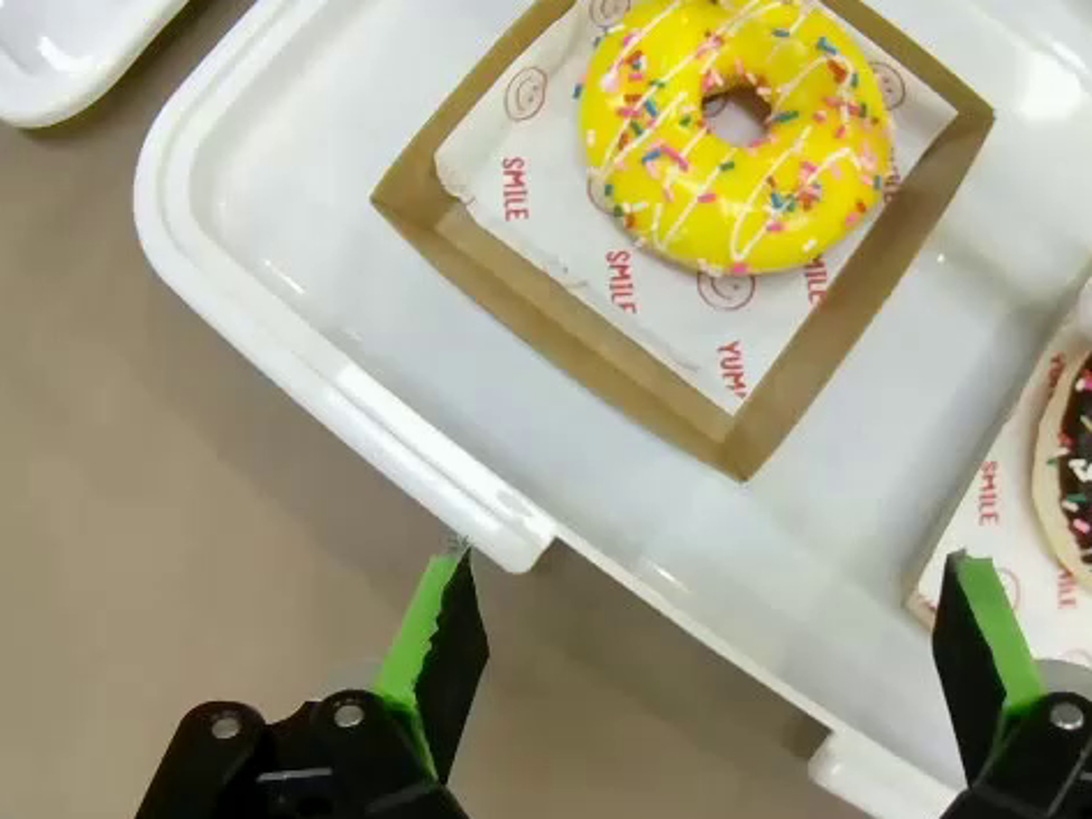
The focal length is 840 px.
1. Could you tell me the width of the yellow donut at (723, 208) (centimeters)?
roughly 8.9 cm
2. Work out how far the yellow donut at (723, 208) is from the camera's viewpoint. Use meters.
Depth: 0.226 m.
